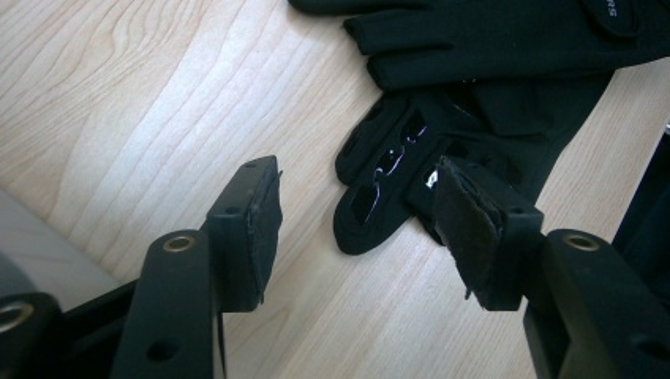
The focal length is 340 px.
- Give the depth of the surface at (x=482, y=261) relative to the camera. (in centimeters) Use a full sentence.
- In this image, the depth of the surface at (x=482, y=261) is roughly 8.1cm.
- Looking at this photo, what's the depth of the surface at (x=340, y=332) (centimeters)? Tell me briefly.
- The depth of the surface at (x=340, y=332) is 16.1cm.
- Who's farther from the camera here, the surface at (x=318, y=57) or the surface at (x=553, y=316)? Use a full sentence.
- As for the surface at (x=318, y=57) and the surface at (x=553, y=316), the farther away is the surface at (x=318, y=57).
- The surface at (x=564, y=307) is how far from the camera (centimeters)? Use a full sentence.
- The distance from the camera to the surface at (x=564, y=307) comes out to 6.1cm.
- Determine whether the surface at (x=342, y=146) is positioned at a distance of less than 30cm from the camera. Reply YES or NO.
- YES
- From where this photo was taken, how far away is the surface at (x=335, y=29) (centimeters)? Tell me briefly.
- The depth of the surface at (x=335, y=29) is 19.7cm.
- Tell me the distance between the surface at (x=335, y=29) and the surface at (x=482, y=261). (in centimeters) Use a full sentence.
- The segment joining the surface at (x=335, y=29) and the surface at (x=482, y=261) has a length of 16.3cm.
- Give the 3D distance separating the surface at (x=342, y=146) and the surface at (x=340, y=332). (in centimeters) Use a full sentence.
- A straight line from the surface at (x=342, y=146) to the surface at (x=340, y=332) would be 9.2cm long.
